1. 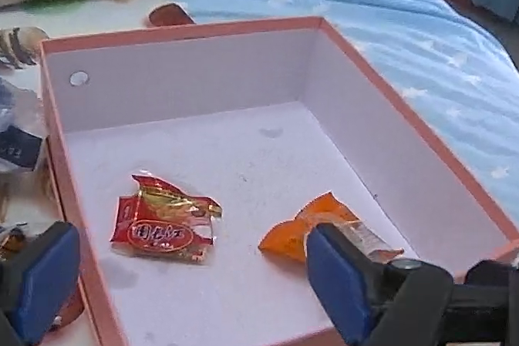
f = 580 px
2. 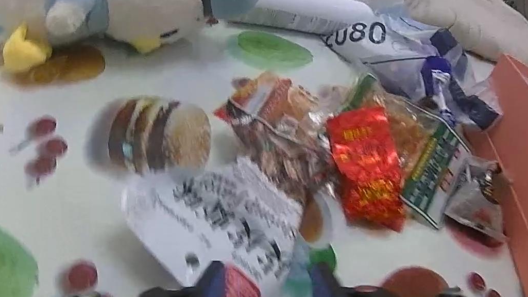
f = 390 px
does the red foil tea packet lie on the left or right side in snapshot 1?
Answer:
left
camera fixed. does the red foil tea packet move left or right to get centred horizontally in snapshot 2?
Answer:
left
